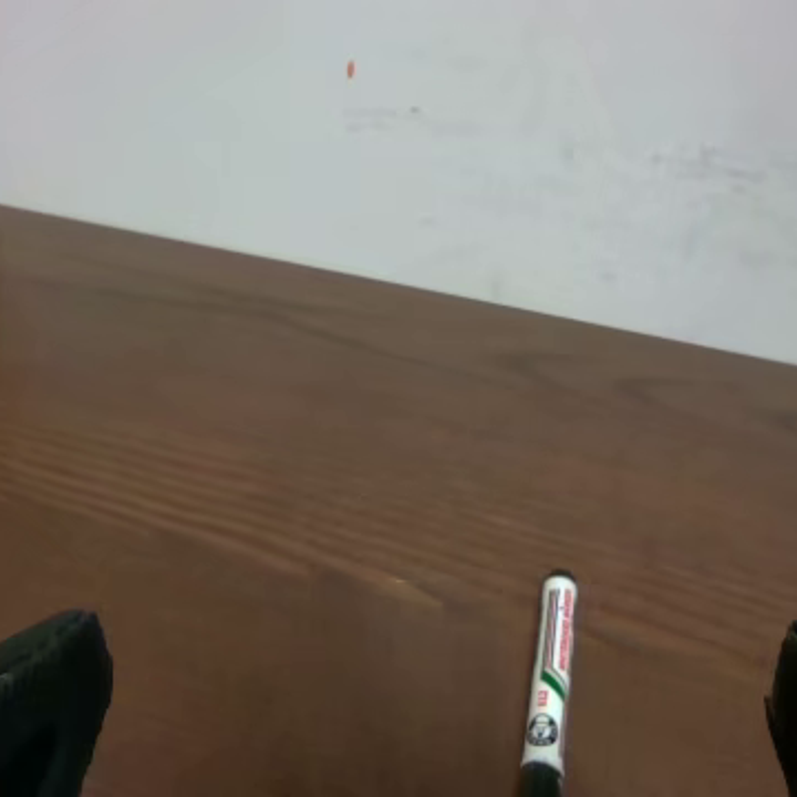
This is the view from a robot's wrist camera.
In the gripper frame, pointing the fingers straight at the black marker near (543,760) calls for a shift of 4 cm right and 15 cm down.
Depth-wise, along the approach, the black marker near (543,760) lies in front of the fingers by 10 cm.
